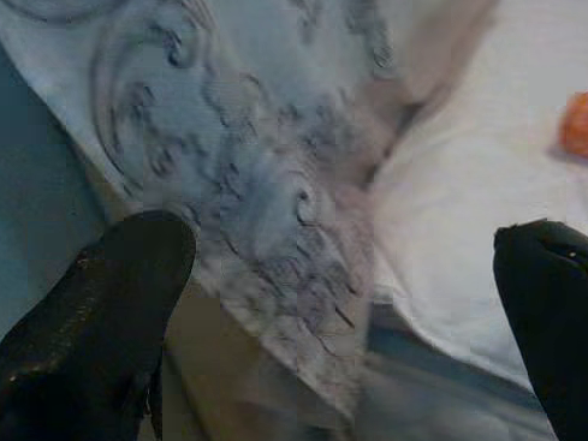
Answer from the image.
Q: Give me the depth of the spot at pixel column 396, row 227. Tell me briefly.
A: Close to 42.9 cm.
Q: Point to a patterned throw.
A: column 238, row 143
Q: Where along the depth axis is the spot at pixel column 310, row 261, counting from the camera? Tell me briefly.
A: 32.5 cm, roughly.
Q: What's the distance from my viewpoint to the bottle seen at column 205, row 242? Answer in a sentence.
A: I can't see the bottle here.
